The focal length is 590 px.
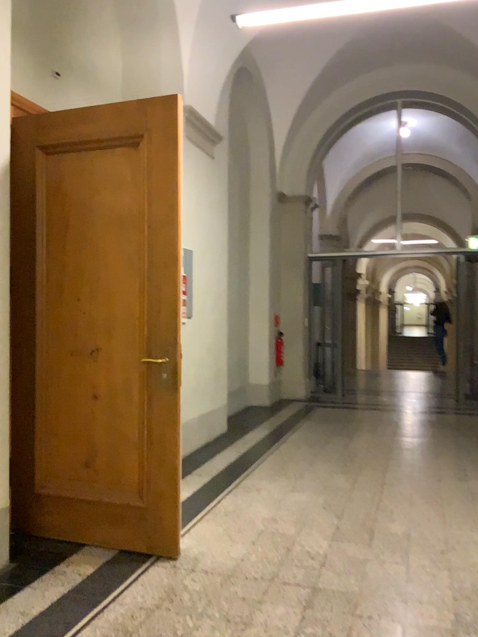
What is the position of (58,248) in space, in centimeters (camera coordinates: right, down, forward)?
(-100, -39, 326)

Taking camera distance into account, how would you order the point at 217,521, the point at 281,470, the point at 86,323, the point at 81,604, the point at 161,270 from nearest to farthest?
the point at 81,604
the point at 161,270
the point at 86,323
the point at 217,521
the point at 281,470

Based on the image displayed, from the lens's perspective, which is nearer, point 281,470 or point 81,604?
point 81,604

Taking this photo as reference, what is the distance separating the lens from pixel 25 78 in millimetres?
3589

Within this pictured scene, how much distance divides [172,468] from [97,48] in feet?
10.5

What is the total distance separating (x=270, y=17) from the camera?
11.6 feet

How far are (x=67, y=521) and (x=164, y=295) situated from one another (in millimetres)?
1373

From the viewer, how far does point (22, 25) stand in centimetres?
356

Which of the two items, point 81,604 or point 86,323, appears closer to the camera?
point 81,604

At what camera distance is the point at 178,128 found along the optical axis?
3.04m

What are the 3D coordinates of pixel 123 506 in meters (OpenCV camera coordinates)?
(-0.61, 1.00, 3.13)

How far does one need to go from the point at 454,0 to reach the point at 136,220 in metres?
2.08

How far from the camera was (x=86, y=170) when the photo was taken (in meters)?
3.21

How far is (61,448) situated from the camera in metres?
3.27

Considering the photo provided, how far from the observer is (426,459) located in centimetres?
488

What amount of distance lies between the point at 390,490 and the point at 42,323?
8.38ft

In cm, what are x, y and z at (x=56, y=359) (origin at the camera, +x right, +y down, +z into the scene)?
(-101, 23, 327)

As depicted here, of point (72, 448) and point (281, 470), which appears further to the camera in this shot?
point (281, 470)

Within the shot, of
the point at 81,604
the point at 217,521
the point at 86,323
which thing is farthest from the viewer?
the point at 217,521

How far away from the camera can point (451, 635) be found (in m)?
2.28

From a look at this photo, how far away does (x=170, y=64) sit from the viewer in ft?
15.8

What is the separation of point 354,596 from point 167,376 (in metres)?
1.33

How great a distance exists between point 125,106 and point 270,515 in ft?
8.16
